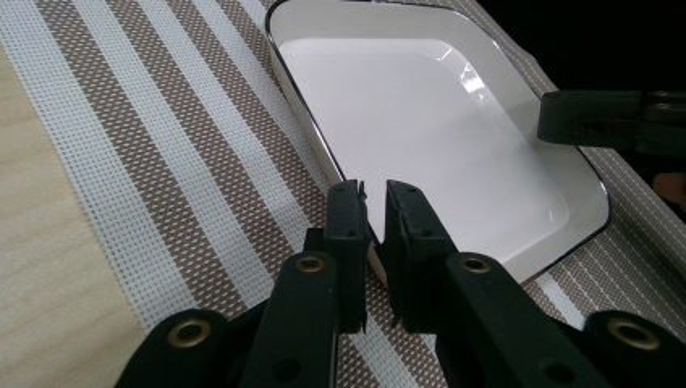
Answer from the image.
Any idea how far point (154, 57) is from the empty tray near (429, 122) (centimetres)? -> 12.7
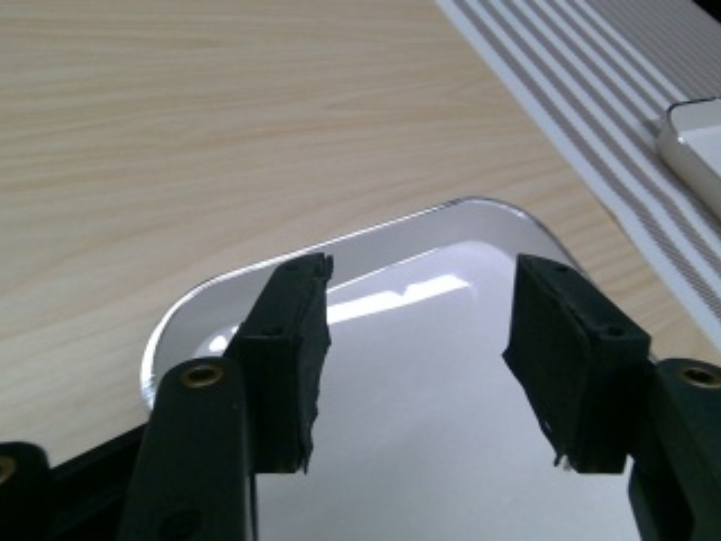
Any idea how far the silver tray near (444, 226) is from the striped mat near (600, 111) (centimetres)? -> 17.9
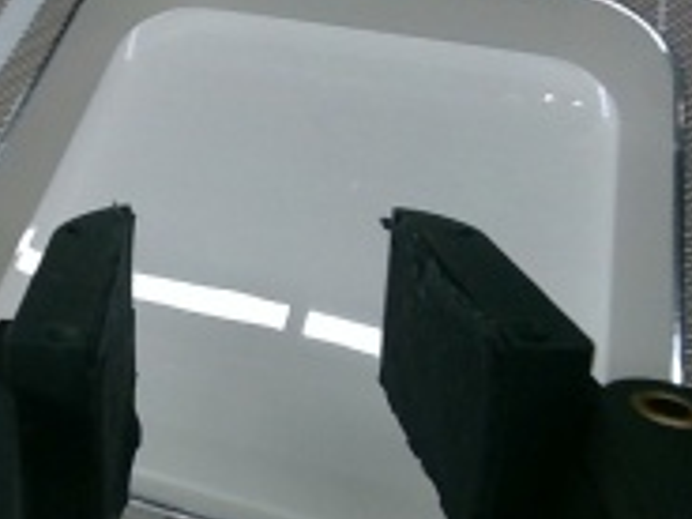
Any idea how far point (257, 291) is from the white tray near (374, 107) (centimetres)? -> 6.3
